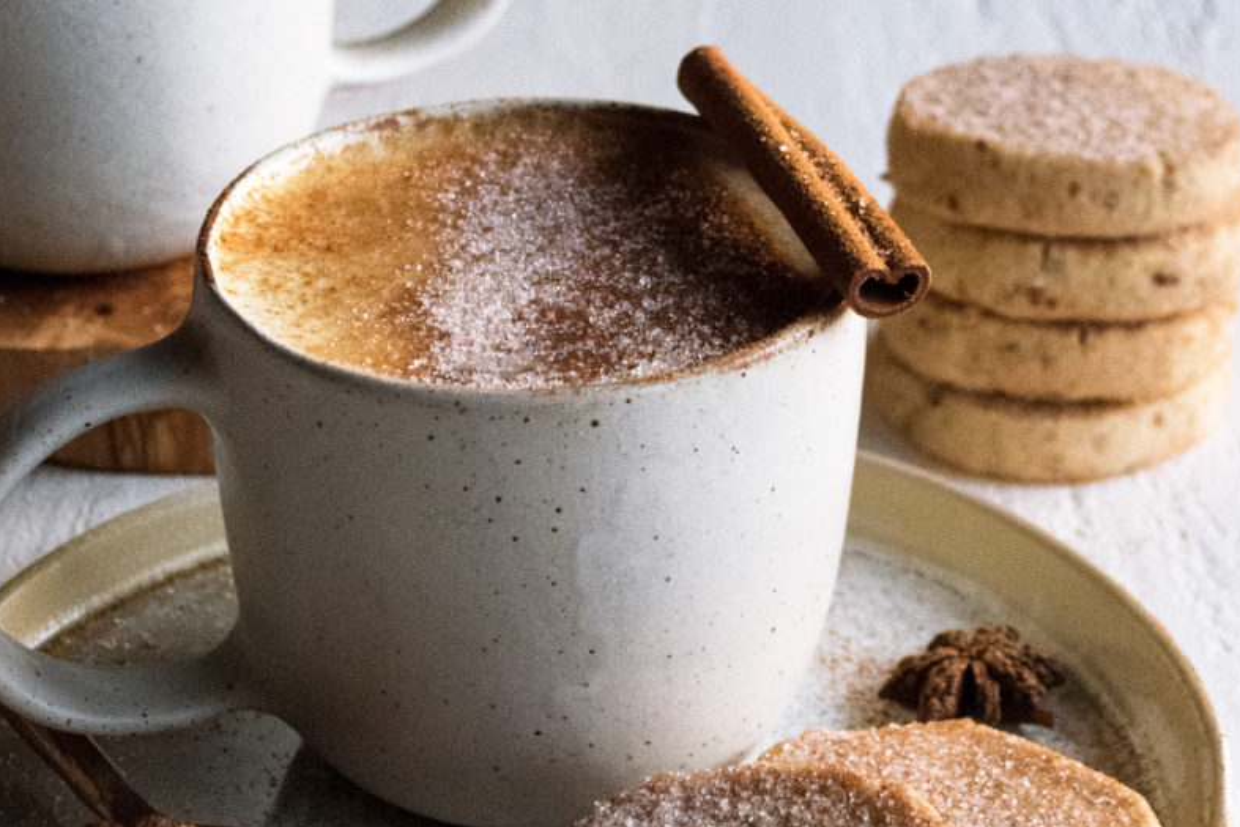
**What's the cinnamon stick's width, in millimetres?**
10 millimetres

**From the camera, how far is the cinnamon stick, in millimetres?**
345 millimetres

